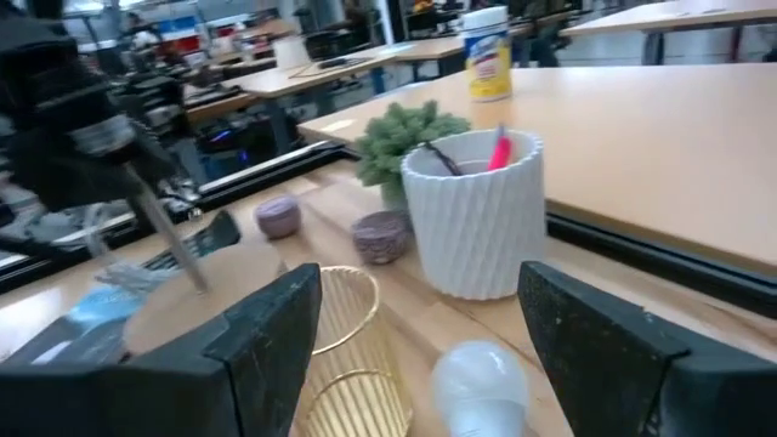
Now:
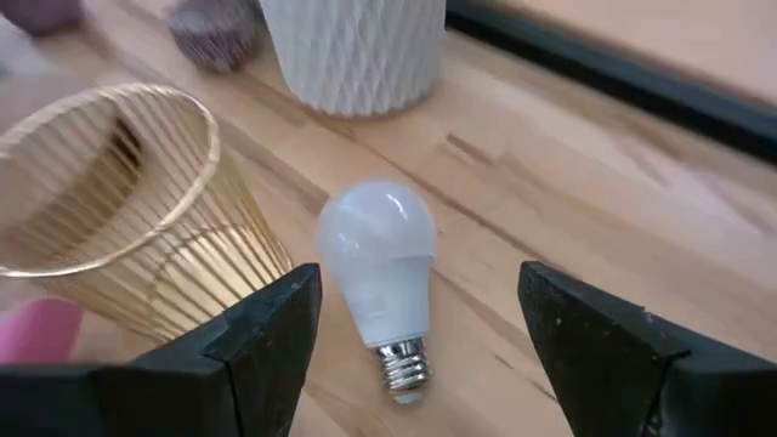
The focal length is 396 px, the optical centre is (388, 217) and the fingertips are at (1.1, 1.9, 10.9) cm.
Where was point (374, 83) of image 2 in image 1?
[488, 274]
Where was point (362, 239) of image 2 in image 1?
[466, 383]
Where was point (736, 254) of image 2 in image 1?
out of view
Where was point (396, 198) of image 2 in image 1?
[497, 356]
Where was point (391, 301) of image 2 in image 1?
[486, 435]
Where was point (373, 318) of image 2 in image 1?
out of view
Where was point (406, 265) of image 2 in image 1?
[500, 407]
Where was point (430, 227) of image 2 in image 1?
[524, 385]
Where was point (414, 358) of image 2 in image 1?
out of view
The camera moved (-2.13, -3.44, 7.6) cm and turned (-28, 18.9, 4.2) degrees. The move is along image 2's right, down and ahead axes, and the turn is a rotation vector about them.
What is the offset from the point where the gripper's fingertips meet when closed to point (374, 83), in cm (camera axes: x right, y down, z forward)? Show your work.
Same point in image 1: (488, 274)
Lens distortion: small
Without the rotation = (488, 274) rotated by (28, -18.9, -4.2) degrees = (351, 71)
Disparity in x = 351 - 374 = -23 px
Pixels from centre = 351 - 388 = -37 px
Depth = (focal length * move right - pixels from centre * move ahead) / disparity = (396 * (-2.13) - (-37) * 7.6) / (-23) = (-843.48 - (-281.2)) / (-23) = -562.28 / (-23) = 24.4 cm
Right of the camera = (x - centre x) * depth / focal length = (374 - 388) * 24.4 / 396 = -0.9 cm
Down from the camera = (y - centre y) * depth / focal length = (83 - 217) * 24.4 / 396 = -8.3 cm
From the fingertips = (right, down, depth) - fingertips = (-0.9, -8.3, 24.4) - (1.1, 1.9, 10.9) = (-2.0, -10.2, 13.5) cm
If I closed now, would that point be between the fingertips? no
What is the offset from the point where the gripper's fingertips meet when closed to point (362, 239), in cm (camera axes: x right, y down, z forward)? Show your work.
Same point in image 1: (466, 383)
Lens distortion: small
Without the rotation = (466, 383) rotated by (28, -18.9, -4.2) degrees = (335, 178)
Disparity in y = 178 - 239 = -61 px
Pixels from centre = 178 - 217 = -39 px
Depth = (focal length * move down - pixels from centre * move ahead) / disparity = (396 * (-3.44) - (-39) * 7.6) / (-61) = (-1362.24 - (-296.4)) / (-61) = -1065.84 / (-61) = 17.5 cm
Right of the camera = (x - centre x) * depth / focal length = (362 - 388) * 17.5 / 396 = -1.1 cm
Down from the camera = (y - centre y) * depth / focal length = (239 - 217) * 17.5 / 396 = 1.0 cm
From the fingertips = (right, down, depth) - fingertips = (-1.1, 1.0, 17.5) - (1.1, 1.9, 10.9) = (-2.2, -0.9, 6.6) cm
If I closed now, would that point be between the fingertips? no
